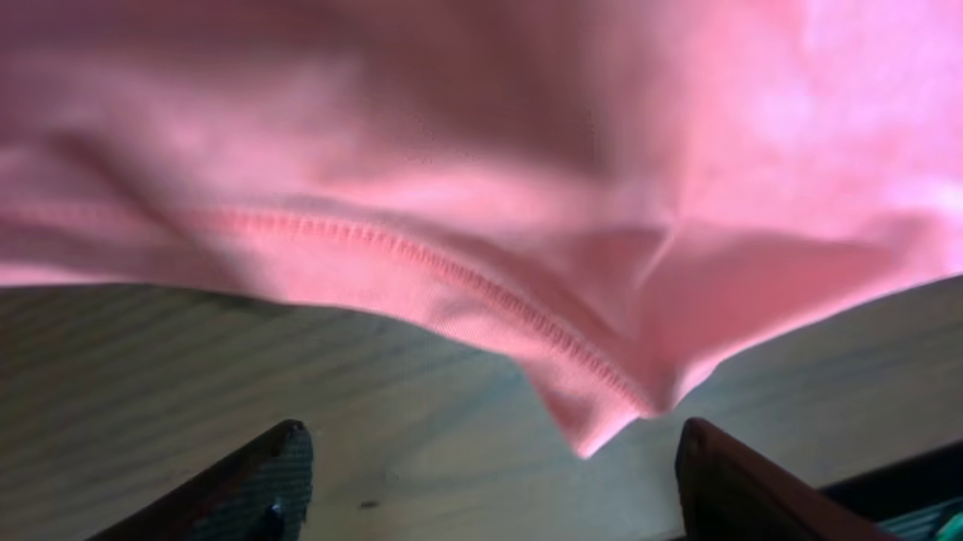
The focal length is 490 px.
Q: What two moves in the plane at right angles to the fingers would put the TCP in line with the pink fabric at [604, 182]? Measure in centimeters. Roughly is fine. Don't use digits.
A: right: two centimetres and up: four centimetres
